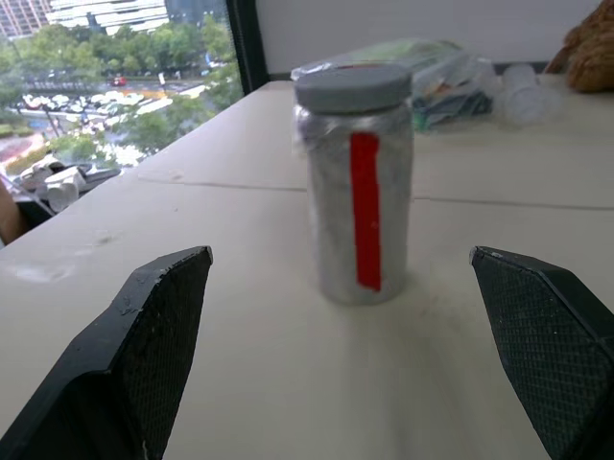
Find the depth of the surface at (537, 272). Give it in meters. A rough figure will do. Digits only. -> 0.07
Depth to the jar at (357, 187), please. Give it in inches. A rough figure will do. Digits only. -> 6
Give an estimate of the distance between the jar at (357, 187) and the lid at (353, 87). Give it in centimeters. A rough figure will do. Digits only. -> 4
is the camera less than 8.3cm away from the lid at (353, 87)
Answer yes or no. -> No
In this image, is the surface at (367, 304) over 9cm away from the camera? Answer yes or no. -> Yes
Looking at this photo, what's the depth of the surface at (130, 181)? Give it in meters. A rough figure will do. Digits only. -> 0.34
